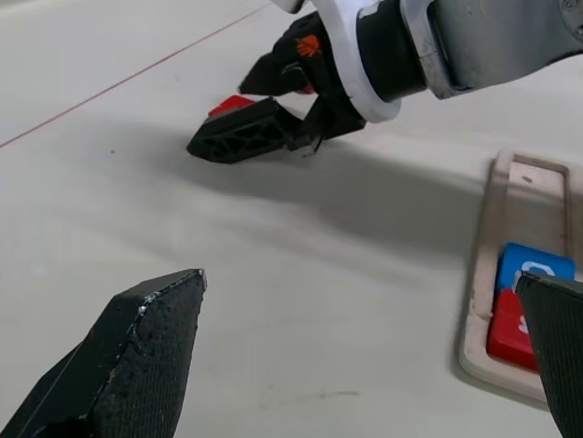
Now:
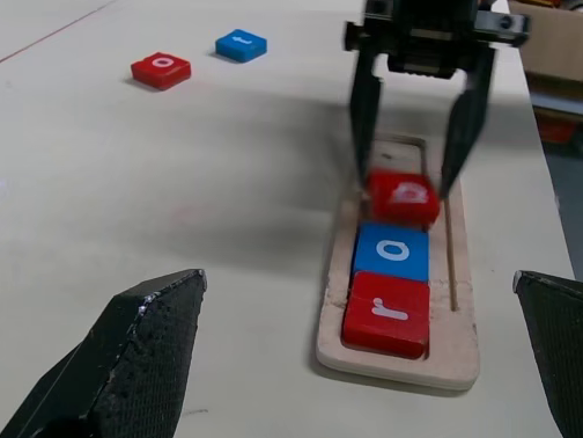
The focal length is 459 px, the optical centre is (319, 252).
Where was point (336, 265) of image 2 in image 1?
[480, 279]
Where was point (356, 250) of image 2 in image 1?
[501, 268]
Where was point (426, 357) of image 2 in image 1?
hidden
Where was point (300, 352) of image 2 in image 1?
[443, 355]
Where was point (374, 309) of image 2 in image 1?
[520, 326]
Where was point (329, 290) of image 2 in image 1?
[473, 301]
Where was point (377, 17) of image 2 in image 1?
moved
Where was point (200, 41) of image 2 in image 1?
hidden
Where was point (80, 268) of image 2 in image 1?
[243, 252]
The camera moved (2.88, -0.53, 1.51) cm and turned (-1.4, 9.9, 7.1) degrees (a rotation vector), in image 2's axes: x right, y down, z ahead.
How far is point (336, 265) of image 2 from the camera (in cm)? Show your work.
Same point in image 1: (480, 279)
Lens distortion: small
Without the rotation = (480, 279) rotated by (1.4, -9.9, -7.1) degrees = (397, 252)
Disparity in x = 397 - 336 = 61 px
Pixels from centre = 397 - 319 = 78 px
Depth = (focal length × move right - pixels from centre × move ahead) / disparity = (459 × 2.88 - 78 × 1.51) / 61 = (1321.92 - 117.78) / 61 = 1204.14 / 61 = 19.7 cm
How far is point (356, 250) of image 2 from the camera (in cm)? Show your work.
Same point in image 1: (501, 268)
Lens distortion: small
Without the rotation = (501, 268) rotated by (1.4, -9.9, -7.1) degrees = (414, 240)
Disparity in x = 414 - 356 = 58 px
Pixels from centre = 414 - 319 = 95 px
Depth = (focal length × move right - pixels from centre × move ahead) / disparity = (459 × 2.88 - 95 × 1.51) / 58 = (1321.92 - 143.45) / 58 = 1178.47 / 58 = 20.3 cm
